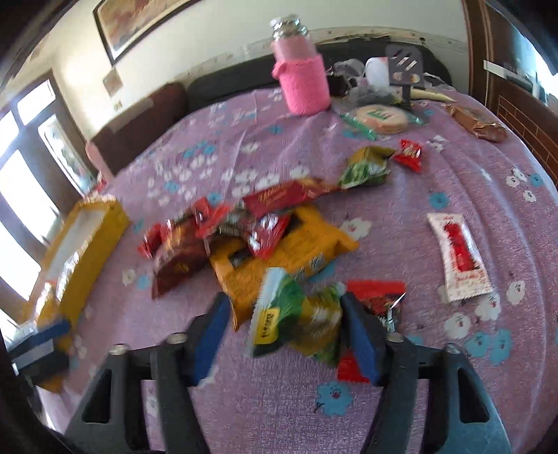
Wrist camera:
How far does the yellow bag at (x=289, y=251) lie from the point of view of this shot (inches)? Estimated at 5.4 in.
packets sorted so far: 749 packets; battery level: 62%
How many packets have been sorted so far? 749 packets
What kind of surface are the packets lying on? A table with a purple floral cloth
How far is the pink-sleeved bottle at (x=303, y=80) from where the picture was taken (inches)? Roughly 10.6 in from the viewpoint.
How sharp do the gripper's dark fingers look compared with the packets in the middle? The dark fingers are blurry, while the packets in the middle are in clearer focus.
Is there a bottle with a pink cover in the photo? Yes, towards the back.
